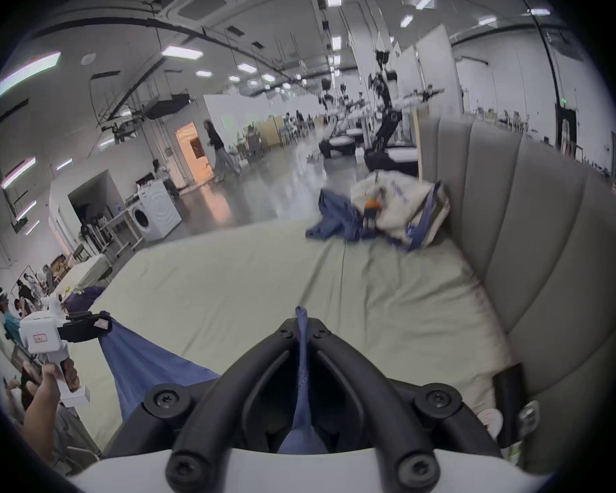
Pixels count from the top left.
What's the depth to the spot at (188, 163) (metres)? 5.776 metres
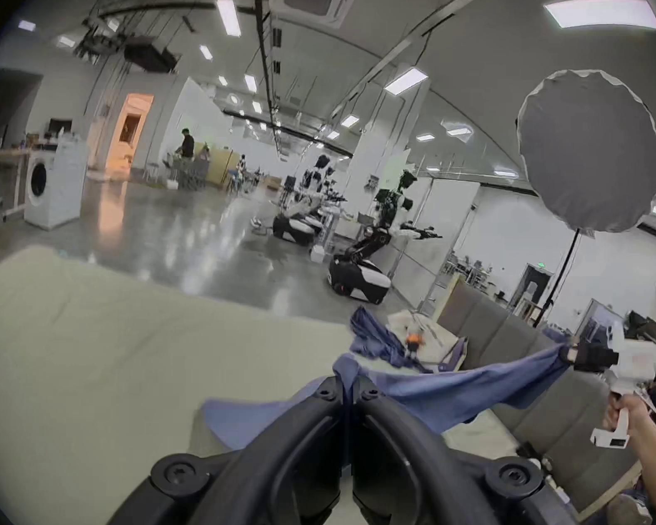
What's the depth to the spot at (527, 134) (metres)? 0.801 metres
